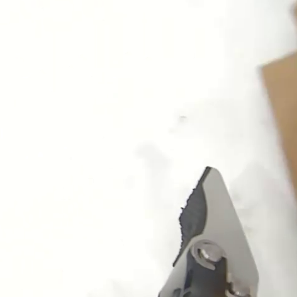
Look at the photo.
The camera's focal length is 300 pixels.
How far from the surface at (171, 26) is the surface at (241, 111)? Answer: 7.7 cm
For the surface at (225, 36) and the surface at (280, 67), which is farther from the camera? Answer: the surface at (225, 36)
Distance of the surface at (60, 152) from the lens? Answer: 25.7 cm
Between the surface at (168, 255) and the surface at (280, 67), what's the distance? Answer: 11.0 cm
